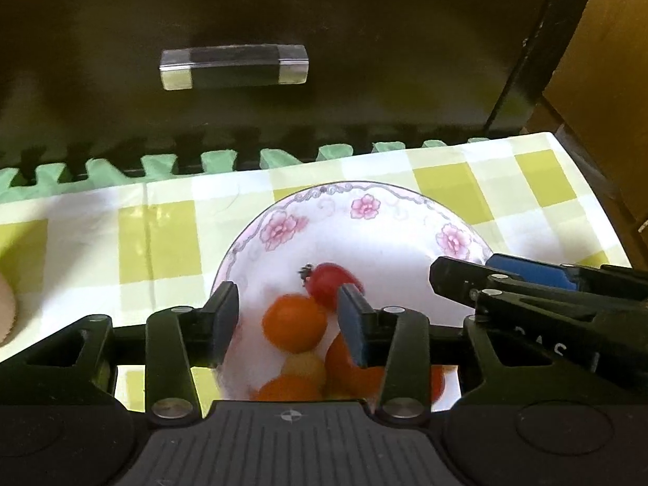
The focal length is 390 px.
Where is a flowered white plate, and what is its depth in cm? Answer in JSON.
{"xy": [383, 232], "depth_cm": 25.7}
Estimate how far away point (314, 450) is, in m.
0.051
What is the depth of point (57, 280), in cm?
22.4
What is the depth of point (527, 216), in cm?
28.9
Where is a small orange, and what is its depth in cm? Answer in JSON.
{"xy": [295, 319], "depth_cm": 19.6}
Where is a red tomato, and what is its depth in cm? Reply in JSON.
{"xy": [321, 282], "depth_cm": 21.4}
